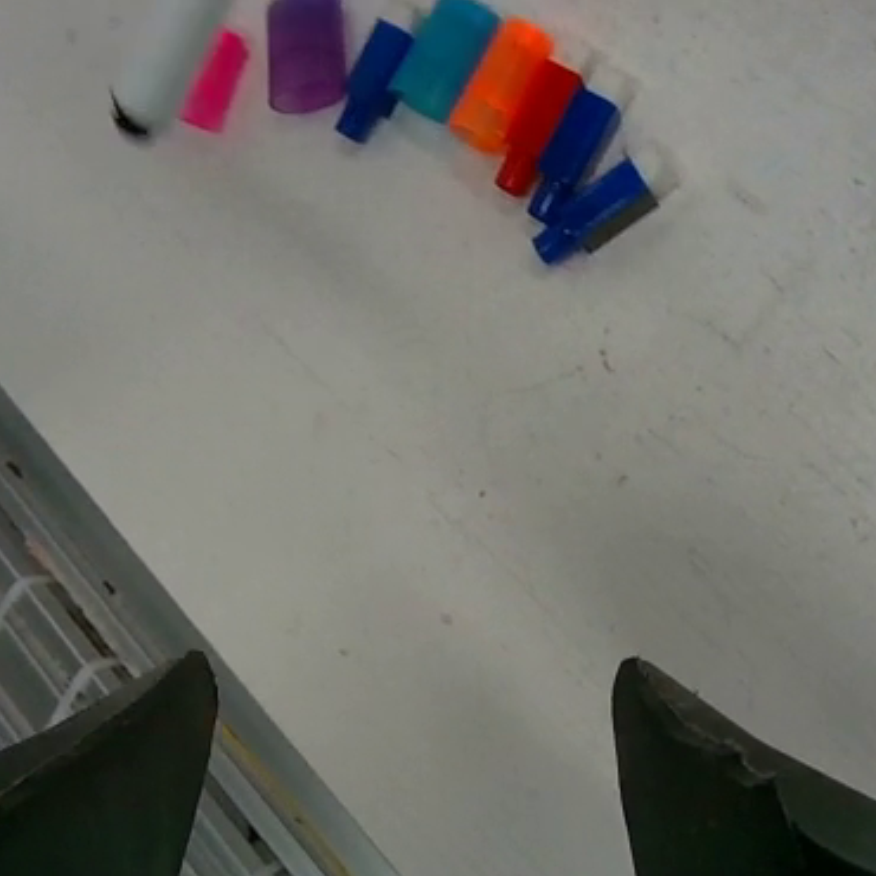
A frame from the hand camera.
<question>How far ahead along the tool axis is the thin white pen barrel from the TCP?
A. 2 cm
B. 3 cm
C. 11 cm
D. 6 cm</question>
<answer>D.</answer>
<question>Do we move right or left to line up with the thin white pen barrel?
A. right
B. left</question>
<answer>B.</answer>
